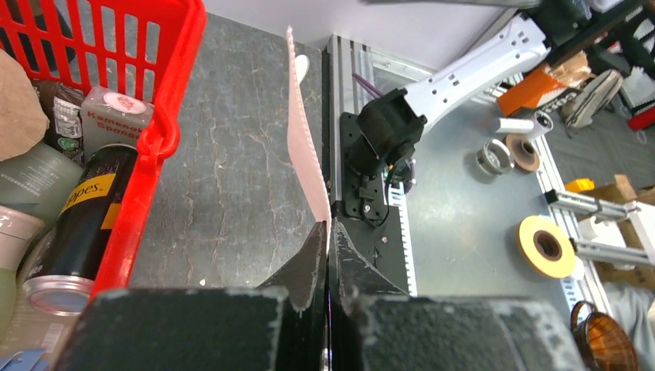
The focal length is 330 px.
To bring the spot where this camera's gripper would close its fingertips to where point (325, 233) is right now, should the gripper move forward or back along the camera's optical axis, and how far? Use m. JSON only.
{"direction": "back", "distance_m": 0.025}

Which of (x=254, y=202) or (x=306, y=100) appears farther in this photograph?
(x=306, y=100)

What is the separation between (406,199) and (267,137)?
252 mm

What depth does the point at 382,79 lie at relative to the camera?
699 mm

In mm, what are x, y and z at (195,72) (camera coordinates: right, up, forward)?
(-214, 177, 516)

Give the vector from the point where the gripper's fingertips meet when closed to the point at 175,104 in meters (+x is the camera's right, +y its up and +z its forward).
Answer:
(-0.096, 0.070, 0.058)

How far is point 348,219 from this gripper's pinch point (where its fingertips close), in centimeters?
35.3

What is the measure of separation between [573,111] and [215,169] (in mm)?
3166

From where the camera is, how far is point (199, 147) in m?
0.462

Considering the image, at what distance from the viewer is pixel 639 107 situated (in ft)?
10.797

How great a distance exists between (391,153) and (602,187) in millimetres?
2351

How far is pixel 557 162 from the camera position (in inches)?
93.20

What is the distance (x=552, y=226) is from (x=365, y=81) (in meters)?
0.459

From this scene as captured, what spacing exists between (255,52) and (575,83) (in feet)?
2.224

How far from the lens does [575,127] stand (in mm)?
2731

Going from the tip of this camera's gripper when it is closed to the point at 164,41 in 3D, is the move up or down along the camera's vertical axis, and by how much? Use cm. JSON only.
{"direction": "up", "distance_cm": 13.9}

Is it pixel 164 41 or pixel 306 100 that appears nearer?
pixel 164 41

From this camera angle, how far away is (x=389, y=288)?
75mm

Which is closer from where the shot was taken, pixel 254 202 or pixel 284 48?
pixel 254 202

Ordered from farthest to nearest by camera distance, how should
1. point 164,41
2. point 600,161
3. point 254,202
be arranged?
1. point 600,161
2. point 254,202
3. point 164,41

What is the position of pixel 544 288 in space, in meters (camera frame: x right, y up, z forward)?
(0.386, -0.186, 0.601)

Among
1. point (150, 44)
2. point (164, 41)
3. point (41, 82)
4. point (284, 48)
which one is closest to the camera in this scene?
point (164, 41)

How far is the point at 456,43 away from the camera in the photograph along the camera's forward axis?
2.419ft

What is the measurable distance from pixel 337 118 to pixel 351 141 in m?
0.055

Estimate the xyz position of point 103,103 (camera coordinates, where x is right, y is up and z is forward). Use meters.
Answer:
(-0.208, 0.076, 0.301)

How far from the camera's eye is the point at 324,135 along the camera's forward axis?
22.88 inches

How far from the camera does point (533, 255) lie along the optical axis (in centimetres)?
59.8
